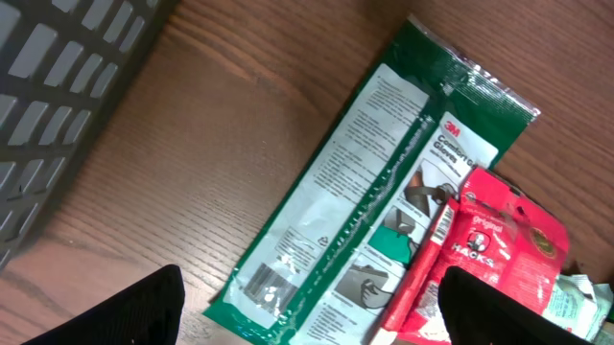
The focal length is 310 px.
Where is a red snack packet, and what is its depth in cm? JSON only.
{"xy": [506, 244], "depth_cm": 24.7}
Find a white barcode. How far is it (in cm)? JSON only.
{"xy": [270, 290], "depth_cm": 25.7}
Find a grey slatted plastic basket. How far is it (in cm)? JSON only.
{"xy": [75, 42], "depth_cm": 15.7}
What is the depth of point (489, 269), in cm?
24.9
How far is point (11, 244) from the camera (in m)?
0.22
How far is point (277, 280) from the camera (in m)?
0.26
